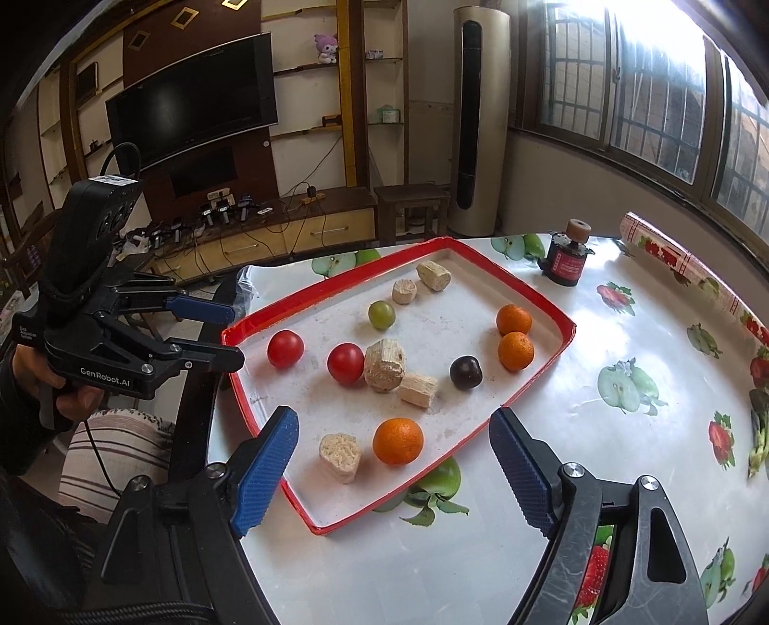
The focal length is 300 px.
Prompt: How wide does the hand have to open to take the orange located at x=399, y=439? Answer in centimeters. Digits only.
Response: 3.4

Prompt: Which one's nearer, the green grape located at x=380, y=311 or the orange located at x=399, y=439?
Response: orange

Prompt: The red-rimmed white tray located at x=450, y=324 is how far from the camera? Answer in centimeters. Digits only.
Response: 29.9

